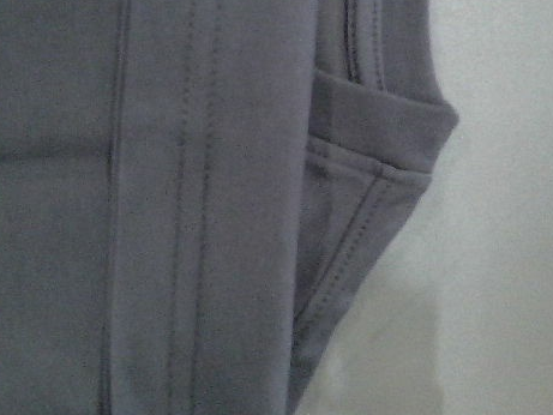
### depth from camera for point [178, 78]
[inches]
5.3 inches.

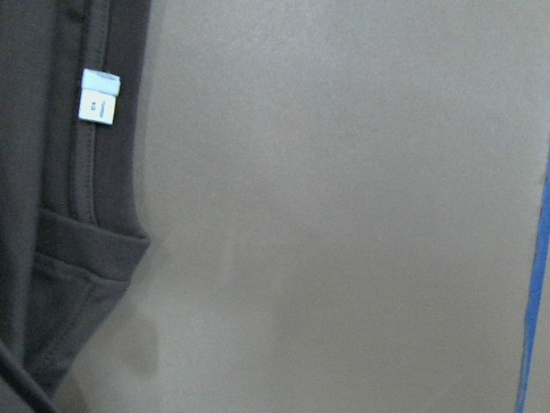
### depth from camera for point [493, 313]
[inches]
9.3 inches.

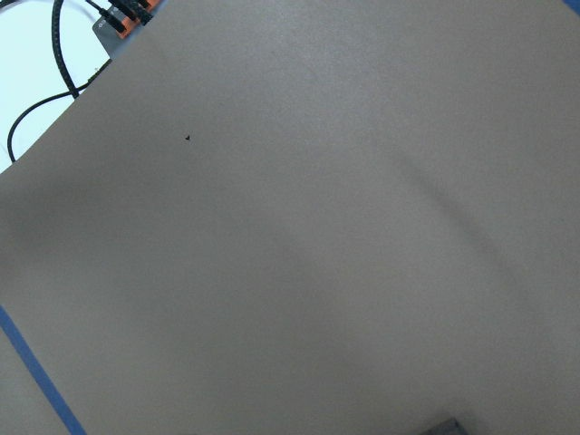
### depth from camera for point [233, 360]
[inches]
10.2 inches.

